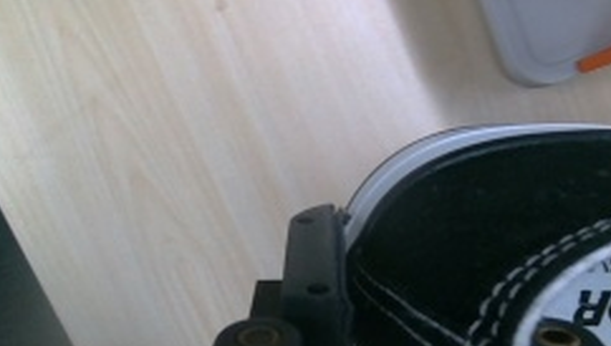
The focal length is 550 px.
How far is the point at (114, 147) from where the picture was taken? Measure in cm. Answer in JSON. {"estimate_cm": 29.5}
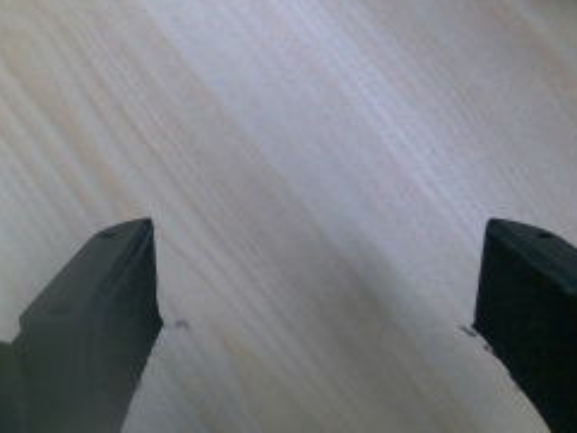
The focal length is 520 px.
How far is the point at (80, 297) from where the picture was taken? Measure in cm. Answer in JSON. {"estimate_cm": 7.3}
